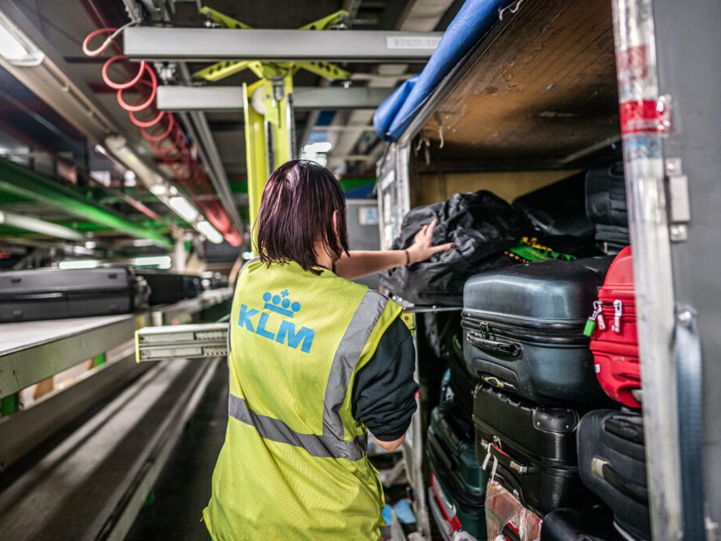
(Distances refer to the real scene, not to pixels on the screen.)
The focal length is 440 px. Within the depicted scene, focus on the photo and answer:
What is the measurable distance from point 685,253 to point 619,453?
1.78 feet

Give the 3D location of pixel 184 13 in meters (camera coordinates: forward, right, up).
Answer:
(2.83, -1.14, 1.67)

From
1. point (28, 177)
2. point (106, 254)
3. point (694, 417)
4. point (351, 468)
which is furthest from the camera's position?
point (106, 254)

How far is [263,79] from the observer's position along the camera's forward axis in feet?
8.48

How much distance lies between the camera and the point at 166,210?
10219mm

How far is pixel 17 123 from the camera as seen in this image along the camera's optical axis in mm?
5553

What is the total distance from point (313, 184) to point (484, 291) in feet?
2.68

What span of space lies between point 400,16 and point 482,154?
3.52 feet

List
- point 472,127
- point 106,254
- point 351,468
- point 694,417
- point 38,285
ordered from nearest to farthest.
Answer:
point 694,417 → point 351,468 → point 472,127 → point 38,285 → point 106,254

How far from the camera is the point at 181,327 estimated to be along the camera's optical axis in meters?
2.06

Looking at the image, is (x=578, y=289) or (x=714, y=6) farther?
(x=578, y=289)

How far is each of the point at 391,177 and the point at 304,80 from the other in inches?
80.5

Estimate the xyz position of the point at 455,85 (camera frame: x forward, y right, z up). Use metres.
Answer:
(1.79, 0.38, 0.75)

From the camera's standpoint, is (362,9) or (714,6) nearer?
(714,6)

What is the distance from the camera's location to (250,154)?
8.77ft

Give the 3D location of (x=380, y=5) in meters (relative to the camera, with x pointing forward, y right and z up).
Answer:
(3.06, 0.14, 1.83)

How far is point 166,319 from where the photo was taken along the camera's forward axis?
13.0ft

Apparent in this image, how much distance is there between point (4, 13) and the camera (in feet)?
7.23

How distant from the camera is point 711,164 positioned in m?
0.86

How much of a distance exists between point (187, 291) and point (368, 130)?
3.19 meters

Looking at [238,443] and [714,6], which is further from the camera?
[238,443]

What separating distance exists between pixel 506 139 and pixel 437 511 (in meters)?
2.13

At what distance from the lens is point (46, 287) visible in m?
2.96
